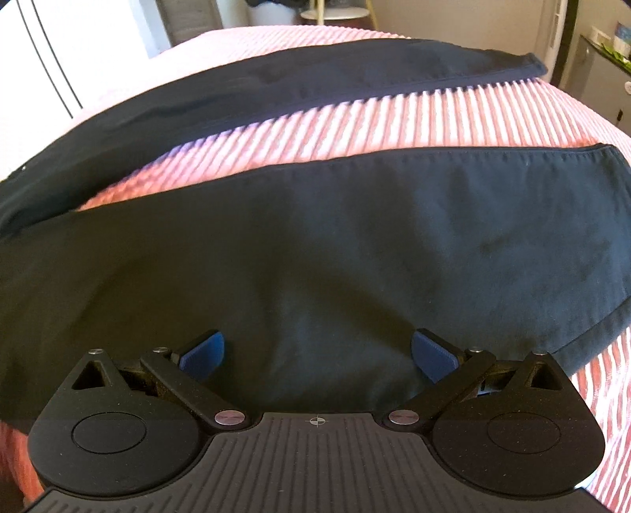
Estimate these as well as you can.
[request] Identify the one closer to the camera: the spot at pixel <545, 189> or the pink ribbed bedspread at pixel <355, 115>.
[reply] The spot at pixel <545, 189>.
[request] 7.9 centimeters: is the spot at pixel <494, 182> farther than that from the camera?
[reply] Yes.
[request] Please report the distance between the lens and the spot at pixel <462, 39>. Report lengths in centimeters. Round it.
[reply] 112 centimeters.
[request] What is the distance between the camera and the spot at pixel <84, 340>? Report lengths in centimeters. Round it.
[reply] 15 centimeters.
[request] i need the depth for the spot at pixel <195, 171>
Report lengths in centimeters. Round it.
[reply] 22 centimeters.
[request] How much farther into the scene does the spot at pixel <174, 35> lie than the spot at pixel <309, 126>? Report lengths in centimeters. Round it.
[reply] 167 centimeters.
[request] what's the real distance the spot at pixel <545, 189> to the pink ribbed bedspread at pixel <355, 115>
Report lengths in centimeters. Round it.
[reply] 17 centimeters.
